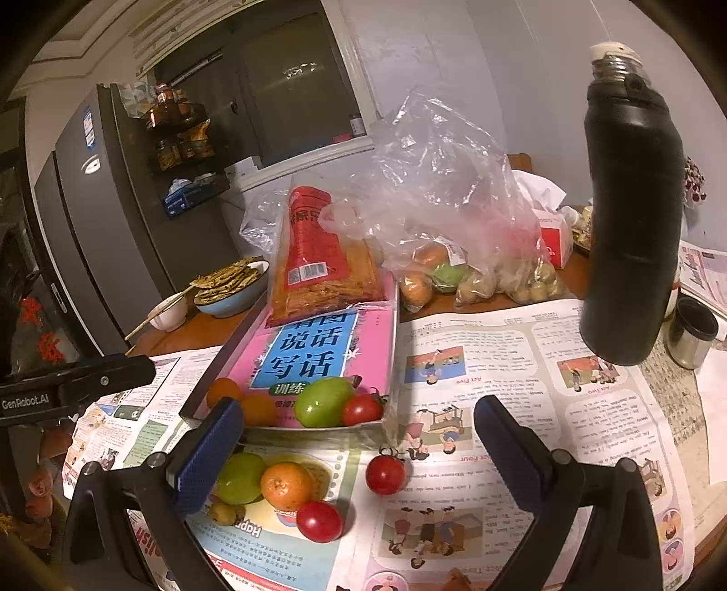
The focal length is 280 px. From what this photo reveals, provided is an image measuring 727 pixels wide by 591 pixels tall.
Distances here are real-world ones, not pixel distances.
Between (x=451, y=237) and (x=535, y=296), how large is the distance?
12.8 cm

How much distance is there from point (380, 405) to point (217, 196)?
4.949 ft

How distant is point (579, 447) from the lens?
0.479 ft

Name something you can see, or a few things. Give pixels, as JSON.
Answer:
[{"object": "steel cup", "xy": [691, 332]}, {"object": "tall black flask", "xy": [629, 218]}]

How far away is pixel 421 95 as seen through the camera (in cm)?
25.6

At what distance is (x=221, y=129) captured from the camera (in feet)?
3.80

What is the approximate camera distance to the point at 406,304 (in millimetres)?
358

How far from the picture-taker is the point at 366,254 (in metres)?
0.40

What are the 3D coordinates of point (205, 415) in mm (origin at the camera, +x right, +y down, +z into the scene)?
(-182, 114, 275)

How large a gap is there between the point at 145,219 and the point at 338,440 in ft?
3.60

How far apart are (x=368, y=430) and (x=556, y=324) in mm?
243

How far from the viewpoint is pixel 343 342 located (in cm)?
32.9

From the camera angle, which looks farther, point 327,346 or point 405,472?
point 327,346

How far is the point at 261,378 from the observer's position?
31.2 centimetres

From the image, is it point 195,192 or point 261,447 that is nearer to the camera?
point 261,447

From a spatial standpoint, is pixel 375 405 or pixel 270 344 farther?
pixel 270 344

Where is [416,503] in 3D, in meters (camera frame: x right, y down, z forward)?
(0.039, 0.131, 0.162)

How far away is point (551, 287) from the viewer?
28.6cm
